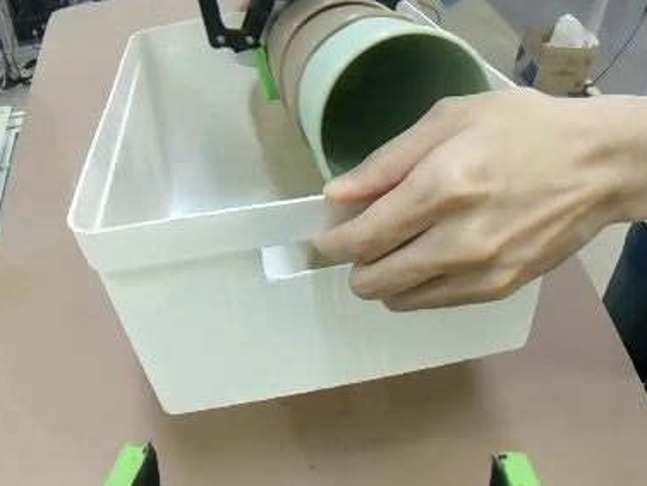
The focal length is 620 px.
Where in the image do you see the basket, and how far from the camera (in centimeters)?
(299, 332), 35.4 centimeters

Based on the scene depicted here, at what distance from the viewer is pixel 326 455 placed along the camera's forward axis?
466 mm

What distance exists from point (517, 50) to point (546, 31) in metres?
0.315

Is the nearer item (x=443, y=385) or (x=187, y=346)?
(x=187, y=346)

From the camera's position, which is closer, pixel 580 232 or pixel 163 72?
pixel 580 232

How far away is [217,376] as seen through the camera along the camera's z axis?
0.366 metres

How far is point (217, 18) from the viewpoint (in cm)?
38.0

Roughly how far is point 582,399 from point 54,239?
1.783 ft

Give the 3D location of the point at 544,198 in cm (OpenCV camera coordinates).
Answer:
(9.0, -1.8, 23.9)

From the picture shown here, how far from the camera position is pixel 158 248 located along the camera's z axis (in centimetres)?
29.4

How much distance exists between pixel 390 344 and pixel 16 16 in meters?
2.576

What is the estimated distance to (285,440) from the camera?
1.552 feet

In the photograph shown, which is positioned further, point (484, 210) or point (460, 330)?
point (460, 330)

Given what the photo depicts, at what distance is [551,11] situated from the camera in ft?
9.553

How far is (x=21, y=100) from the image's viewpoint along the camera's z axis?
2235 mm

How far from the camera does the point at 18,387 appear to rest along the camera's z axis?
48.8 cm

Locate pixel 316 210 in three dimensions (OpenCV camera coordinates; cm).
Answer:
(-0.3, -1.5, 29.2)

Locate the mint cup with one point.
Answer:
(392, 91)

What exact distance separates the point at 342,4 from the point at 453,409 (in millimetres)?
336
